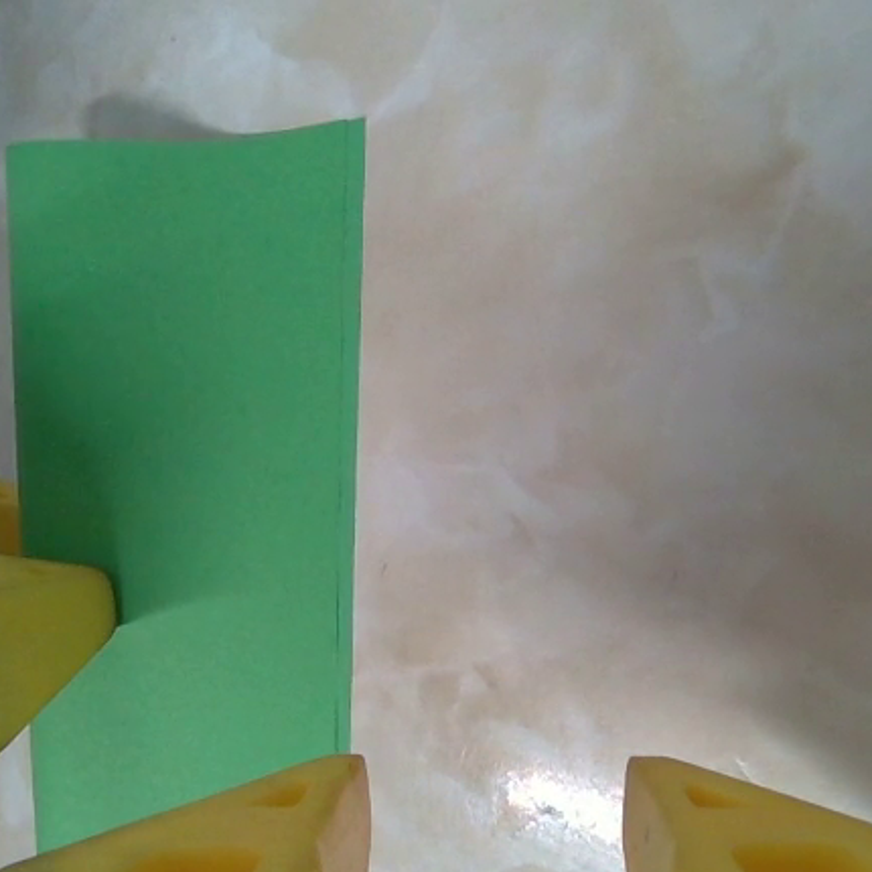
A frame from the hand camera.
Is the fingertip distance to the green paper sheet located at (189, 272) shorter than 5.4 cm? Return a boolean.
false
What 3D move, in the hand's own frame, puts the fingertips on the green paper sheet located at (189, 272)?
6.2 cm left, 4.3 cm up and 9.8 cm forward
